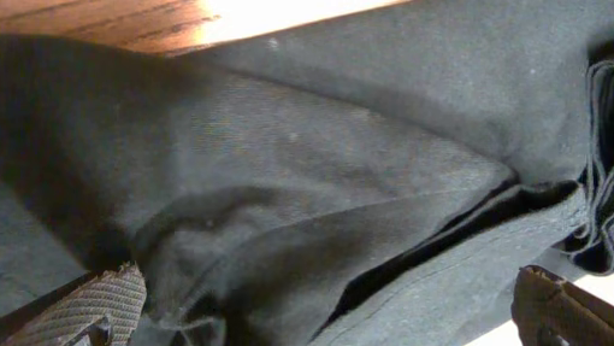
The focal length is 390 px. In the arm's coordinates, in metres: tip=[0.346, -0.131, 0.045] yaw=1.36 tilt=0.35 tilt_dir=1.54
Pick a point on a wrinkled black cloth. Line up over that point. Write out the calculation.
Wrinkled black cloth: at (330, 169)
Where the gripper would land: (290, 205)
Error right in the picture ≈ 0.013 m
Error up in the picture ≈ 0.010 m
Picture right, in the arm's axes = (cos(yaw), sin(yaw)) = (cos(1.36), sin(1.36)) = (0.209, 0.978)
Picture up, in the arm's axes = (-sin(yaw), cos(yaw)) = (-0.978, 0.209)
Move = error right × picture right + error up × picture up = 0.013 × (0.209, 0.978) + 0.010 × (-0.978, 0.209) = (-0.007, 0.015) m
Target = tip + move = (0.346, -0.131) + (-0.007, 0.015) = (0.339, -0.116) m
Length of the move = √((-0.007)² + 0.015²) = 0.017 m
Lined up already (within 0.02 m)? 0.017 < 0.02, so yes
